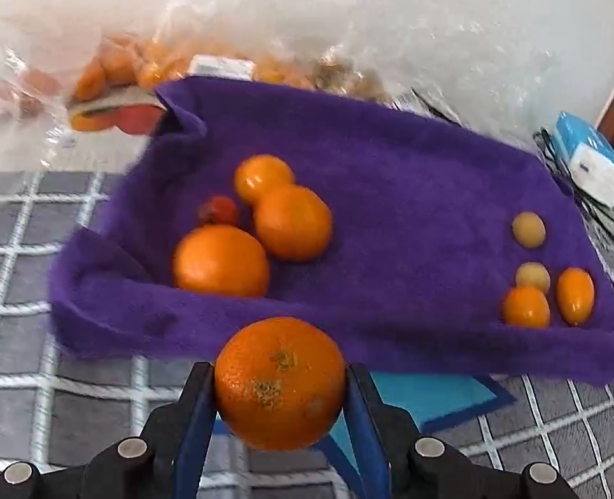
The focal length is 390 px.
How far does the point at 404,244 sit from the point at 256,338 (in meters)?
0.156

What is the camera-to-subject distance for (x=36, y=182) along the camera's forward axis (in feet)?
0.668

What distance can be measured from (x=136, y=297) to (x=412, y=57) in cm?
35.4

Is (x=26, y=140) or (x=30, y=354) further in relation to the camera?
(x=26, y=140)

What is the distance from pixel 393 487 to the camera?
6.7 centimetres

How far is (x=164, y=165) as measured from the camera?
0.216 meters

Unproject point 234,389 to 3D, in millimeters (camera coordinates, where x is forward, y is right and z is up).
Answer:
(99, -19, -37)

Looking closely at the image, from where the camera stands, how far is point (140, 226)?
0.177 metres

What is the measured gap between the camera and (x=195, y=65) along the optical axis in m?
0.309

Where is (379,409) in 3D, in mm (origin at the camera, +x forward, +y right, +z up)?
(90, 18, -39)

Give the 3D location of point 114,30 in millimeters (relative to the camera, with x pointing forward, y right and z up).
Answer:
(331, -197, 236)

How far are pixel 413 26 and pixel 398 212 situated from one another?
0.232 m

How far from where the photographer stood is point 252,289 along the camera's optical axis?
0.530 feet

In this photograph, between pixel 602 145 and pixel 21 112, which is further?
pixel 602 145

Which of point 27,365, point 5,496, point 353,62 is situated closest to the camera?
point 5,496

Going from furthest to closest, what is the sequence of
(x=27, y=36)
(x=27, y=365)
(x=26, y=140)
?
(x=27, y=36) → (x=26, y=140) → (x=27, y=365)

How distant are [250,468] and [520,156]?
1.126 ft

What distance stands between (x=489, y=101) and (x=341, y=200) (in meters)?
0.278

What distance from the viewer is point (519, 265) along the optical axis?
0.259 metres

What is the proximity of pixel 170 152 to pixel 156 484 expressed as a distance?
0.194 metres

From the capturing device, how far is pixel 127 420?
138mm

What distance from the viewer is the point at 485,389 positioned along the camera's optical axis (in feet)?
0.624

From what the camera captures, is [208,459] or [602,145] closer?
[208,459]
